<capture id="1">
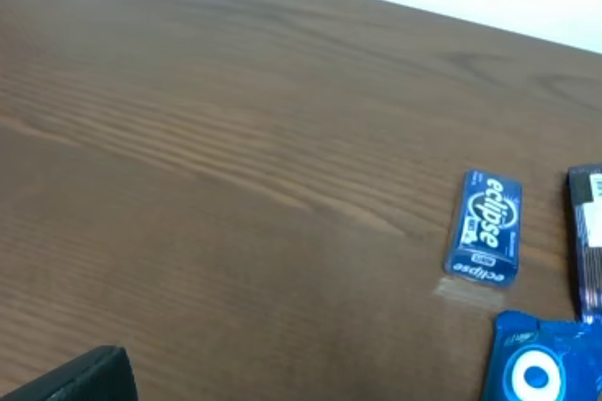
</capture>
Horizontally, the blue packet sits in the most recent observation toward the right.
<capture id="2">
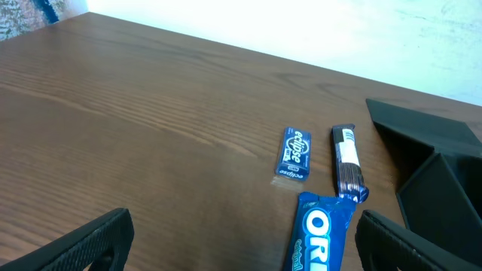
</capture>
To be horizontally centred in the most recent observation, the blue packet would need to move left.
